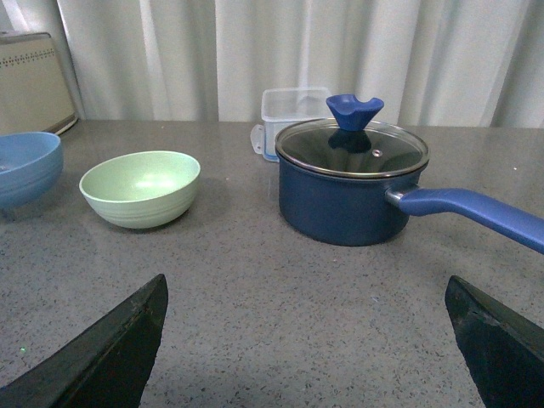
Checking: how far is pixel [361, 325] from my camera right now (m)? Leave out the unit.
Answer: 0.27
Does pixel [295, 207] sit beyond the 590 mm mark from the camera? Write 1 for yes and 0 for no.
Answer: 0
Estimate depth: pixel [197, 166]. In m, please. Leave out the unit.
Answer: 0.41
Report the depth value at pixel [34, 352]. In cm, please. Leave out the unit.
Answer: 25
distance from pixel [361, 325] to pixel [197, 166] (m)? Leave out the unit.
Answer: 0.26
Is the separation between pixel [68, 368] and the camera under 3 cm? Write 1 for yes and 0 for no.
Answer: 0
